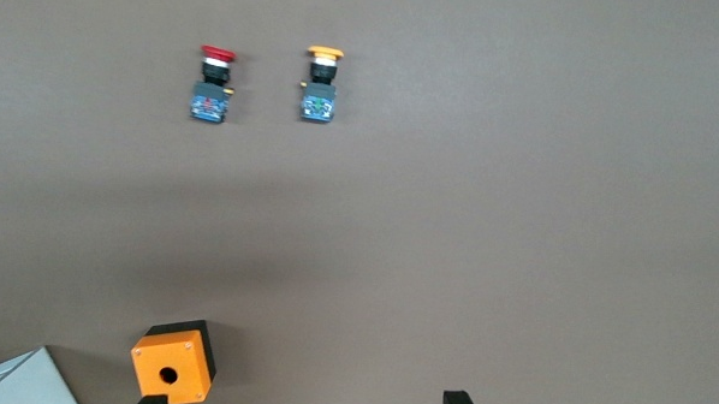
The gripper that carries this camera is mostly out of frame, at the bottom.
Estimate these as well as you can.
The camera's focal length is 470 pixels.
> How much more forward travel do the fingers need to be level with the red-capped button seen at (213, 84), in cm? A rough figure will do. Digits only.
36
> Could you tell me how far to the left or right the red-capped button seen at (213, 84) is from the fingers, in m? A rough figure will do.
0.12 to the left
